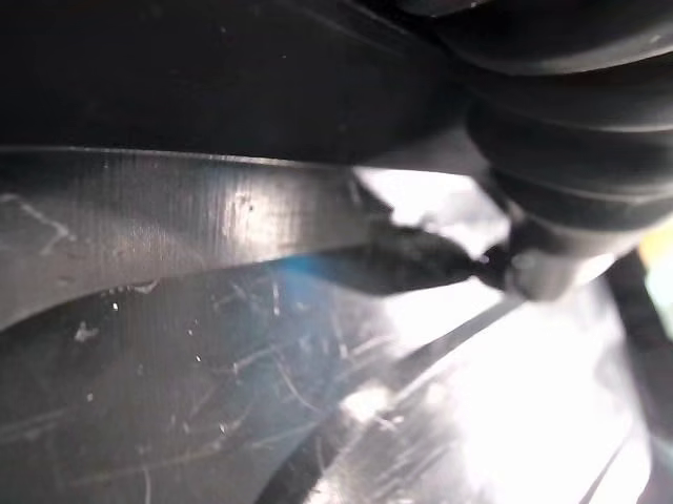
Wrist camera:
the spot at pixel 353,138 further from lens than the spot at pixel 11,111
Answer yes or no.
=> yes
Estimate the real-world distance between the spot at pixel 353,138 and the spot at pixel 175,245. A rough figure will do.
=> Around 66 millimetres.
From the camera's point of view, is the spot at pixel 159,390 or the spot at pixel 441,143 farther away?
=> It's the spot at pixel 441,143.
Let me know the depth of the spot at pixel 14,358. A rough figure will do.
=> About 74 millimetres from the camera.
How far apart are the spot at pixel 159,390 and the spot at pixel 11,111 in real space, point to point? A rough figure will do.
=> Around 75 millimetres, point to point.
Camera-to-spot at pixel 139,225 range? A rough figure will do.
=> It's 87 millimetres away.
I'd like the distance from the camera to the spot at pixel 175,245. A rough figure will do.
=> Depth: 92 millimetres.
